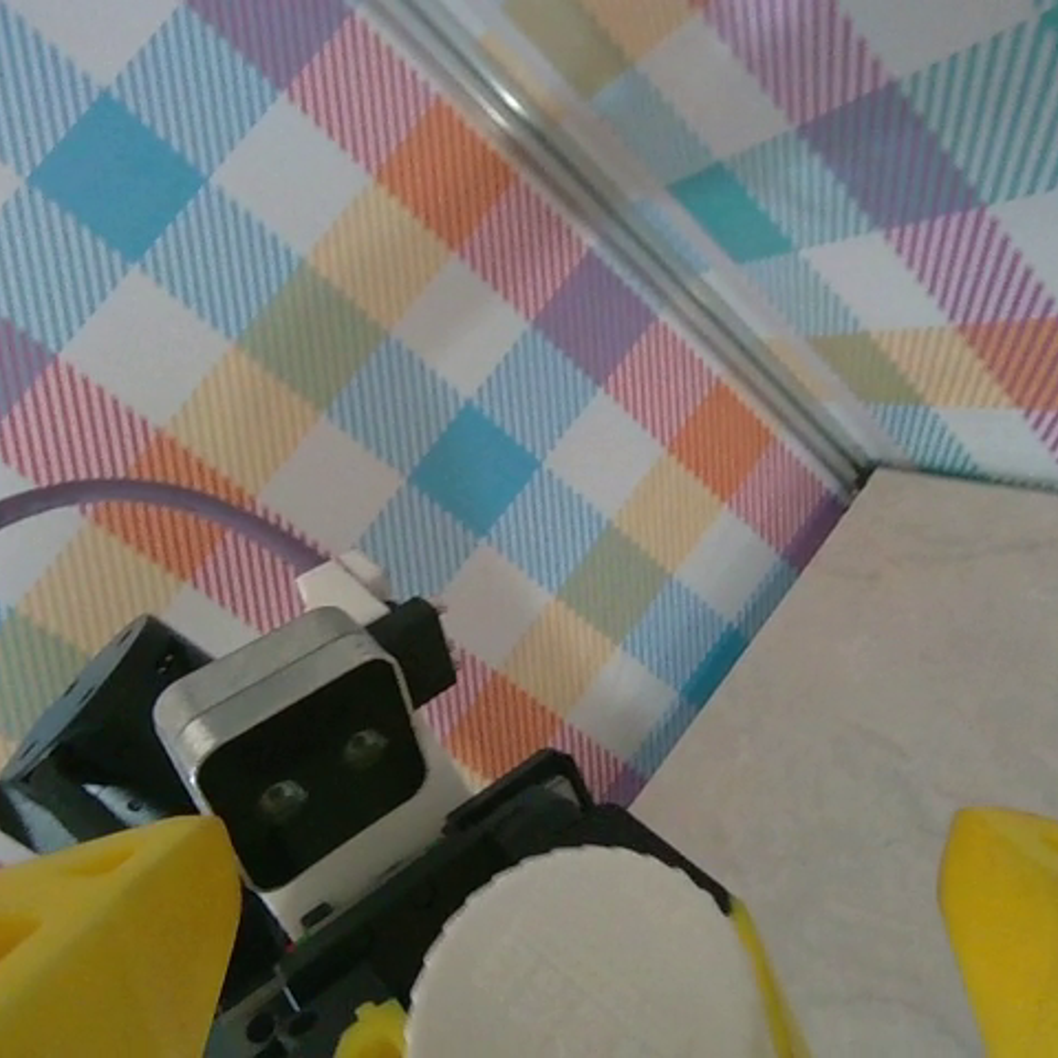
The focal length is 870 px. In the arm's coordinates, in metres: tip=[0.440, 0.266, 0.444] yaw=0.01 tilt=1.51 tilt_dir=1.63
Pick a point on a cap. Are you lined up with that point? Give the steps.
Cap: at (580, 970)
Where the gripper would land if it went straight down: (693, 936)
Offset right in the picture ≈ -0.012 m
Offset up in the picture ≈ -0.002 m
Picture right, in the arm's axes = (cos(yaw), sin(yaw)) = (cos(0.01), sin(0.01)) = (1.000, 0.010)
Picture up, in the arm's axes = (-sin(yaw), cos(yaw)) = (-0.010, 1.000)
Move = offset right · picture right + offset up · picture up = -0.012 · (1.000, 0.010) + (-0.002) · (-0.010, 1.000) = (-0.012, -0.002) m
New position = tip + move = (0.440, 0.266) + (-0.012, -0.002) = (0.428, 0.264) m
Length of the move = √((-0.012)² + (-0.002)²) = 0.012 m
Lined up (within 0.02 m)? 0.012 < 0.02, so yes
